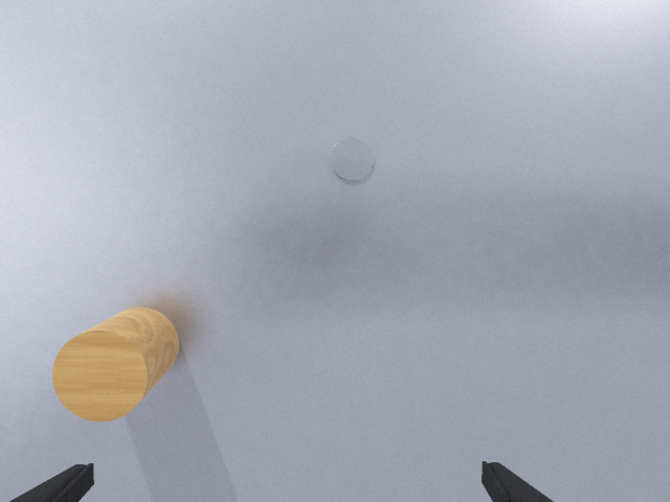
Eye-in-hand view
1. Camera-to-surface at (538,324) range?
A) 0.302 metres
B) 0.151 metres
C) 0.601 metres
A
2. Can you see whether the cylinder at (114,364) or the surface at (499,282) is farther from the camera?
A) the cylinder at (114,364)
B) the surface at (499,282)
B
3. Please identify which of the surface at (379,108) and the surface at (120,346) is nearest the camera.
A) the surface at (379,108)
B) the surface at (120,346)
B
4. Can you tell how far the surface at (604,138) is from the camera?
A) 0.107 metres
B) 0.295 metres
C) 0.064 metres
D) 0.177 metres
B
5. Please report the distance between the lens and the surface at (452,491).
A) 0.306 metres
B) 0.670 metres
A
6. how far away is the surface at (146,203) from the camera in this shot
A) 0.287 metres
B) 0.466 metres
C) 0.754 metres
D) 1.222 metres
A
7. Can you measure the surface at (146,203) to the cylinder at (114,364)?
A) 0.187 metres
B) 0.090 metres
B
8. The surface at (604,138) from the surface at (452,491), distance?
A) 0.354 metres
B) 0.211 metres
B
